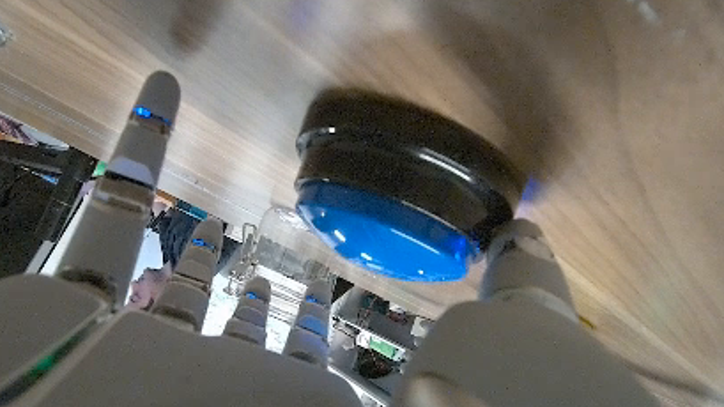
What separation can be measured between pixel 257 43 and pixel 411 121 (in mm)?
52

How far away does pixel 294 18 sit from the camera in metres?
0.11

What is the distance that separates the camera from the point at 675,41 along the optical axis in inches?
3.06

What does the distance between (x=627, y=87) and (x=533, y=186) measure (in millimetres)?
57

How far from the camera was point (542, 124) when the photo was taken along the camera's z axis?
0.366 feet

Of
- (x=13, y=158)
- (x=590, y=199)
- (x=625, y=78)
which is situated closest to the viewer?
(x=625, y=78)

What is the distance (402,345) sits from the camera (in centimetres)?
225.0

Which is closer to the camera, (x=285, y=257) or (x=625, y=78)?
(x=625, y=78)

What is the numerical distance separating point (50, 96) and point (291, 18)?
30.5cm

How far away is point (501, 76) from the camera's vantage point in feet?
0.33

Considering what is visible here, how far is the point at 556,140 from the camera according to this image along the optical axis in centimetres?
11.6

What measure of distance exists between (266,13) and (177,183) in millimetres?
417

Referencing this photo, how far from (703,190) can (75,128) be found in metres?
0.49

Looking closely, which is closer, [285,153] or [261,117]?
[261,117]

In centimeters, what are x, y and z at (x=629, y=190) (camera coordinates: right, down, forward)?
(7.6, -0.3, 12.6)

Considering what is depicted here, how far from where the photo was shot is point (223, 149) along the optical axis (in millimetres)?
251

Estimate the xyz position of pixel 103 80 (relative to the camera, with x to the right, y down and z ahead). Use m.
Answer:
(-0.145, -0.063, 0.210)

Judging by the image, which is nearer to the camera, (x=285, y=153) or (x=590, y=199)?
(x=590, y=199)

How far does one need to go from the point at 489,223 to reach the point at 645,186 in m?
0.04

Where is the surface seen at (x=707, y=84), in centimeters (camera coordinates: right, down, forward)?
(6.2, -2.0, 8.4)

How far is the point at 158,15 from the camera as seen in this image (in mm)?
127

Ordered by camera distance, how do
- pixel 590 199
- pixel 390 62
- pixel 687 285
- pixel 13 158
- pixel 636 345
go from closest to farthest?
1. pixel 390 62
2. pixel 590 199
3. pixel 687 285
4. pixel 636 345
5. pixel 13 158

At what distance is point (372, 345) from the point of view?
90.54 inches
